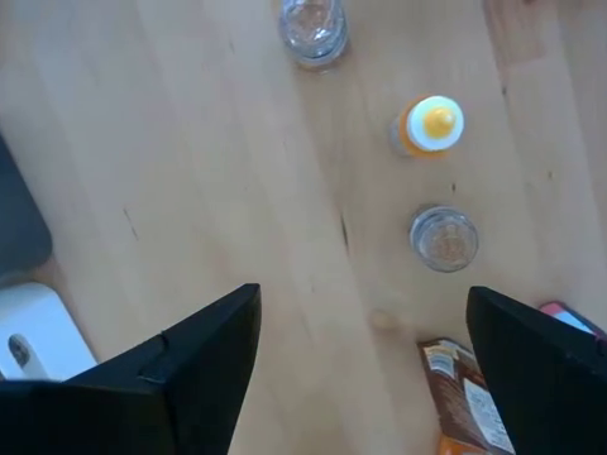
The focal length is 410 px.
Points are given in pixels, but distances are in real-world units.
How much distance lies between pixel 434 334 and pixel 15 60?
39.1 centimetres

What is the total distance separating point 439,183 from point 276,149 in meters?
0.125

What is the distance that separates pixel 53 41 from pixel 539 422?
384 millimetres

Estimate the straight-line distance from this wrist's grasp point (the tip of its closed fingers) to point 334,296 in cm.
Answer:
22.0

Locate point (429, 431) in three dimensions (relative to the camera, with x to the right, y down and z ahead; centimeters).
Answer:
(10.6, 17.2, 33.5)

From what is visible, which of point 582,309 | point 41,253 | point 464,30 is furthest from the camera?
point 41,253

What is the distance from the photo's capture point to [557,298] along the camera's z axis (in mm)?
304

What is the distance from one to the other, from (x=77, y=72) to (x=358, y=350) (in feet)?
1.016

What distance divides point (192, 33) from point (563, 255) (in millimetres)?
324

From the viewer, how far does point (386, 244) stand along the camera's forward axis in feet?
1.030

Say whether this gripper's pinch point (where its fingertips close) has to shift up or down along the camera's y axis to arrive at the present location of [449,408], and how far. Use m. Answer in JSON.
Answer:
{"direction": "down", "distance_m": 0.083}

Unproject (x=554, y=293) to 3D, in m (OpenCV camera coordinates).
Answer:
(0.194, 0.051, 0.304)

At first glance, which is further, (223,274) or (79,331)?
(79,331)

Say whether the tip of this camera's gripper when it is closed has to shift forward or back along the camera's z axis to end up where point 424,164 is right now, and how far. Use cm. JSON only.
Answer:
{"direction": "forward", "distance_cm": 19.2}

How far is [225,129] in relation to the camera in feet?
1.034

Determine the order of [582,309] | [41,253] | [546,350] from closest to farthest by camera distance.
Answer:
[546,350] < [582,309] < [41,253]

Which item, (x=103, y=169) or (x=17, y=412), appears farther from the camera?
(x=103, y=169)

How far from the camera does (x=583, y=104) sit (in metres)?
0.280

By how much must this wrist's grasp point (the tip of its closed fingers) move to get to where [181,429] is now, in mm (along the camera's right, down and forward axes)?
(-35, 11, -45)

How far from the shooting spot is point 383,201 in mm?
309

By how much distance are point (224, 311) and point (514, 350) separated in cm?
6.0

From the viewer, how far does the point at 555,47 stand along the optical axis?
0.905ft

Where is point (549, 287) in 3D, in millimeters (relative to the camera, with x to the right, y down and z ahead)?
(189, 46, 303)

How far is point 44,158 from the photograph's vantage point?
0.338 metres

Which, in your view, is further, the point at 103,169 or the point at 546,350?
the point at 103,169

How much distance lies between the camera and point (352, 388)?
33.7 centimetres

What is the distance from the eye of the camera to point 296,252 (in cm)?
32.4
